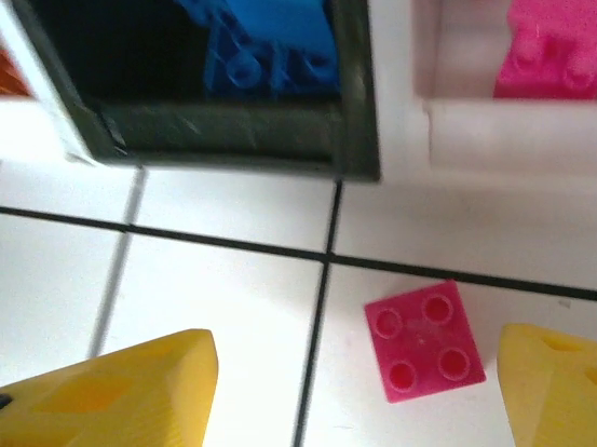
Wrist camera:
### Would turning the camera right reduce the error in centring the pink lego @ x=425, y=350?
yes

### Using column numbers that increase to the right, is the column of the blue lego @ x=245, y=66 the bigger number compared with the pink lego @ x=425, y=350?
no

